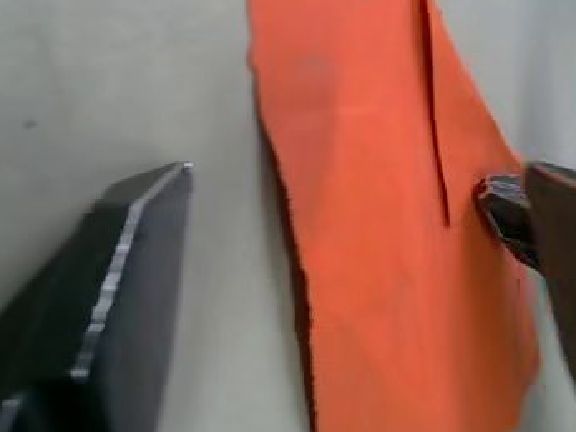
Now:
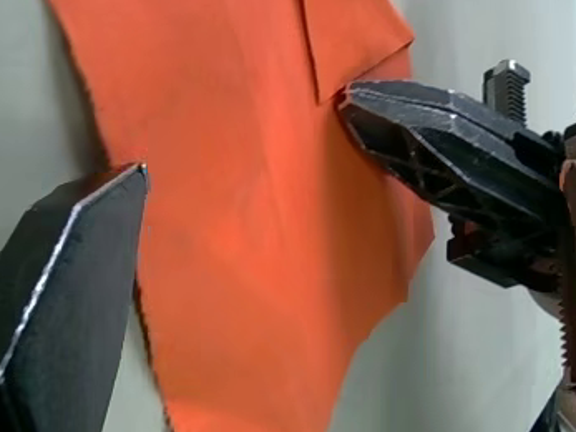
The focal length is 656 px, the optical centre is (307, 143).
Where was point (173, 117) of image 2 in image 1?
[344, 228]
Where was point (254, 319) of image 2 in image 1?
[398, 422]
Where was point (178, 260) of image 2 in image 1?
[343, 356]
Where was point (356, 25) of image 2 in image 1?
[476, 156]
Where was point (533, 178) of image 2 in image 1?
out of view
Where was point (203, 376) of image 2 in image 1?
out of view
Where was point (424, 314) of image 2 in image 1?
out of view
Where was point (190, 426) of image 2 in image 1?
out of view
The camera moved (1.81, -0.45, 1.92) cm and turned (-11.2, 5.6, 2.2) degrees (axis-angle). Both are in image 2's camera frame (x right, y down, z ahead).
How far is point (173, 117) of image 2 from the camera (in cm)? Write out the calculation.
Same point in image 1: (344, 228)
Lens distortion: small
With the camera's turn undone = (344, 228) rotated by (11.2, -5.6, -2.2) degrees = (280, 99)
Shift in x = 280 − 173 = 107 px
Pixels from centre = 280 − 307 = -27 px
Depth = (focal length × move right − pixels from centre × move ahead) ÷ shift = (656 × 1.81 − (-27) × 1.92) ÷ 107 = (1187.36 − (-51.84)) ÷ 107 = 1239.2 ÷ 107 = 11.6 cm
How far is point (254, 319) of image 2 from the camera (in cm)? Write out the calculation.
Same point in image 1: (398, 422)
Lens distortion: small
With the camera's turn undone = (398, 422) rotated by (11.2, -5.6, -2.2) degrees = (337, 277)
Shift in x = 337 − 254 = 83 px
Pixels from centre = 337 − 307 = 30 px
Depth = (focal length × move right − pixels from centre × move ahead) ÷ shift = (656 × 1.81 − 30 × 1.92) ÷ 83 = (1187.36 − 57.6) ÷ 83 = 1129.76 ÷ 83 = 13.6 cm
